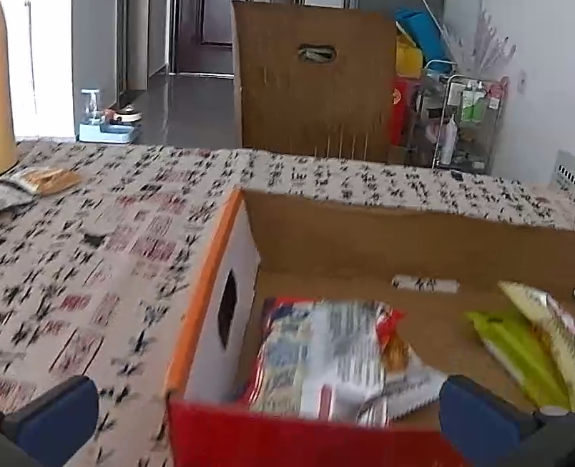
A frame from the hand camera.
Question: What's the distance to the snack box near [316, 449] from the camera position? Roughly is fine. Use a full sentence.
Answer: The distance between the lens and the snack box near [316, 449] is 8 inches.

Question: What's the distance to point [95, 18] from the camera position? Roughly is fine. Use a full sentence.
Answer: The distance between the lens and point [95, 18] is 107 inches.

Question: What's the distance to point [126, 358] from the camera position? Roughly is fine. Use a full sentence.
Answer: The distance between the lens and point [126, 358] is 13 inches.

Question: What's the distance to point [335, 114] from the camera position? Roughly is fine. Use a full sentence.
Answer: The distance between the lens and point [335, 114] is 47 inches.

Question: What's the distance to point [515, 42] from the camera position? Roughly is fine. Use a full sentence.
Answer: The distance between the lens and point [515, 42] is 73 inches.

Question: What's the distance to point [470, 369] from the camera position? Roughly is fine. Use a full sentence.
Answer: The distance between the lens and point [470, 369] is 13 inches.

